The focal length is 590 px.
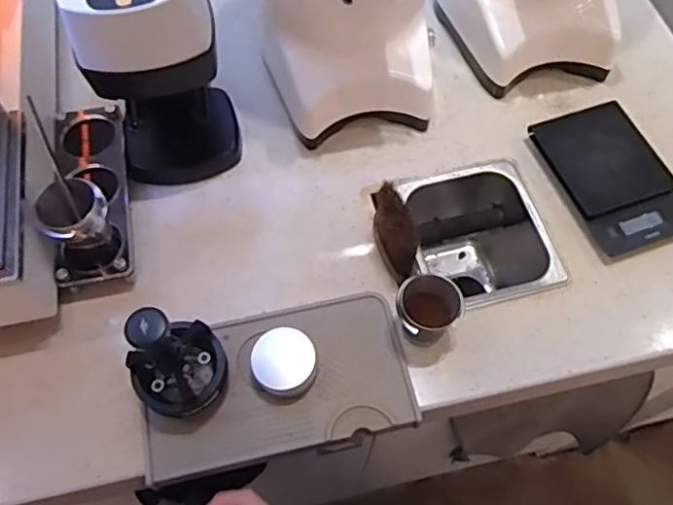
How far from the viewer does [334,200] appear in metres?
0.693

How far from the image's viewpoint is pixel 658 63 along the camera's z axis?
789 millimetres

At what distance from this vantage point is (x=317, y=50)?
2.188ft

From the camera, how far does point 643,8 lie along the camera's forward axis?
826 millimetres

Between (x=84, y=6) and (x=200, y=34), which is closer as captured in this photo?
(x=84, y=6)

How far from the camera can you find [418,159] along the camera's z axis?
0.715 m

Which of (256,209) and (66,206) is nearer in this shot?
(66,206)

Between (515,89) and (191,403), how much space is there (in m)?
0.549

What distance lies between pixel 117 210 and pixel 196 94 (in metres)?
0.152

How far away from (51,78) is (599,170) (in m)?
0.653

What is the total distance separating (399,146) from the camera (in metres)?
0.725

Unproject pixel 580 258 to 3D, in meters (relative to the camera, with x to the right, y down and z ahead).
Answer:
(0.269, 0.007, 0.651)

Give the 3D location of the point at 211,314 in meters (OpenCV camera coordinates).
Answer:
(-0.133, 0.066, 0.628)

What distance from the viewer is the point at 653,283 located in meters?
0.639

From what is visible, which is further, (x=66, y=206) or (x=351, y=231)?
(x=351, y=231)

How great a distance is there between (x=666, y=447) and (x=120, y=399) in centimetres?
116.2

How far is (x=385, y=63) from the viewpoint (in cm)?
68.5

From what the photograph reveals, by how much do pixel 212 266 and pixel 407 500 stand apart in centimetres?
87.5

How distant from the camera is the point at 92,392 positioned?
0.587 m

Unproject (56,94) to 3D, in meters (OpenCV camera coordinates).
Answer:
(-0.341, -0.193, 0.720)

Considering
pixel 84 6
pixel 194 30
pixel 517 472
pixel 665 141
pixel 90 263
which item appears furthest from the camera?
pixel 517 472

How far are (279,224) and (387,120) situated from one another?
192mm

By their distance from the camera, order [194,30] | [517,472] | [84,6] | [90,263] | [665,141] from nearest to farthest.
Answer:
[84,6] → [194,30] → [90,263] → [665,141] → [517,472]
